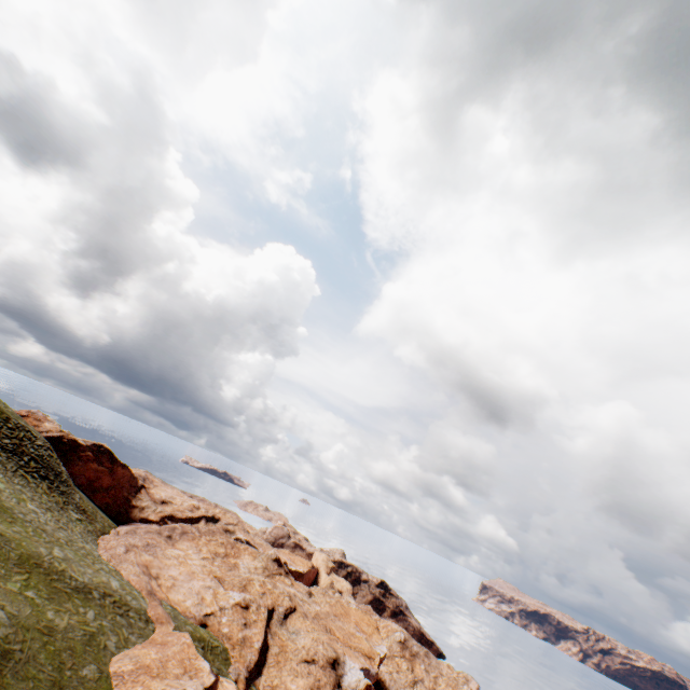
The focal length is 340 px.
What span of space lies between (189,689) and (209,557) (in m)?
38.3

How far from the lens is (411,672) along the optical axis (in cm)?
5612

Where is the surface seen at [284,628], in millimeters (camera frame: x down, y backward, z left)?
(32069, -39094, 6902)

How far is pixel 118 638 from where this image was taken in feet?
72.1

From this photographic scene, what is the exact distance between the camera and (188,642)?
24516mm

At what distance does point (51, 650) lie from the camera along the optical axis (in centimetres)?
1684

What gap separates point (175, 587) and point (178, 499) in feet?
153

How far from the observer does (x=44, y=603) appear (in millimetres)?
19922

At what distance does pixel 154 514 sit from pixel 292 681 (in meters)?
43.5

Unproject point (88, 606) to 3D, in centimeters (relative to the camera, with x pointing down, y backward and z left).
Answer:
(1728, -2280, 1692)

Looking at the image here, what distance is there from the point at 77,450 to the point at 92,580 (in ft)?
111

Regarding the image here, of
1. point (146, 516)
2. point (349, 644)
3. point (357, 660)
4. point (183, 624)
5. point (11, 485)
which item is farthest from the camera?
point (146, 516)

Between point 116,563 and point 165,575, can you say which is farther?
point 165,575

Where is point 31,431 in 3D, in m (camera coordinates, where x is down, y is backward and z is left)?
(10.35, -41.12, 37.33)

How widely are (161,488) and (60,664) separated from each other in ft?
233

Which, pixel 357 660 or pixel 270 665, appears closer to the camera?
pixel 270 665

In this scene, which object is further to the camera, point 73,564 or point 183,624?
point 183,624

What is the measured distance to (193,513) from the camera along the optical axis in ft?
233

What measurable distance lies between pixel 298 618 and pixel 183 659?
23.0m

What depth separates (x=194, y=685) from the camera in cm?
1795

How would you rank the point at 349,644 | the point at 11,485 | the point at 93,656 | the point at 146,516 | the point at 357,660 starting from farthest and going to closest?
1. the point at 146,516
2. the point at 349,644
3. the point at 357,660
4. the point at 11,485
5. the point at 93,656

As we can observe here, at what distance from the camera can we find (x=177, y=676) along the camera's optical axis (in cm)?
2053

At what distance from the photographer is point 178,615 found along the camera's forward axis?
103 feet
